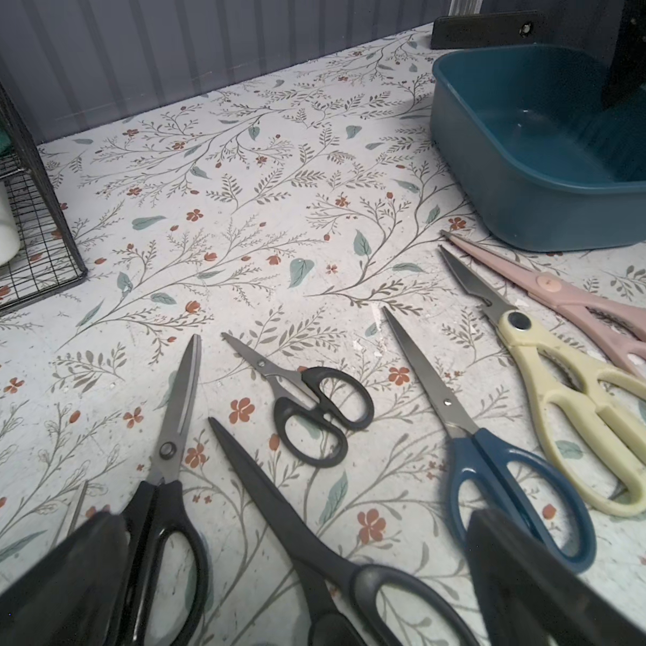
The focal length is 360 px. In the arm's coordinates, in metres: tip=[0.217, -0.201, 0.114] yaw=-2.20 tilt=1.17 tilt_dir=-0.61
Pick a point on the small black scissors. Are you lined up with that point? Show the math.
Small black scissors: at (308, 380)
Where the gripper would land if it went straight down: (304, 580)
Error right in the picture ≈ 0.005 m
Error up in the picture ≈ 0.102 m
Picture right, in the arm's axes = (cos(yaw), sin(yaw)) = (cos(-2.20), sin(-2.20)) = (-0.589, -0.808)
Picture up, in the arm's axes = (-sin(yaw), cos(yaw)) = (0.808, -0.589)
Move = error right × picture right + error up × picture up = 0.005 × (-0.589, -0.808) + 0.102 × (0.808, -0.589) = (0.079, -0.064) m
Target = tip + move = (0.217, -0.201) + (0.079, -0.064) = (0.296, -0.265) m
Length of the move = √(0.079² + (-0.064)²) = 0.102 m
Lined up (within 0.02 m)? 0.102 ≥ 0.02, so no
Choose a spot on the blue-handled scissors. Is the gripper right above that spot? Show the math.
Blue-handled scissors: at (483, 456)
Where the gripper would land if it went straight down: (304, 580)
Error right in the picture ≈ 0.099 m
Error up in the picture ≈ 0.052 m
Picture right, in the arm's axes = (cos(yaw), sin(yaw)) = (cos(-2.20), sin(-2.20)) = (-0.589, -0.808)
Picture up, in the arm's axes = (-sin(yaw), cos(yaw)) = (0.808, -0.589)
Move = error right × picture right + error up × picture up = 0.099 × (-0.589, -0.808) + 0.052 × (0.808, -0.589) = (-0.016, -0.111) m
Target = tip + move = (0.217, -0.201) + (-0.016, -0.111) = (0.201, -0.312) m
Length of the move = √((-0.016)² + (-0.111)²) = 0.112 m
Lined up (within 0.02 m)? 0.112 ≥ 0.02, so no
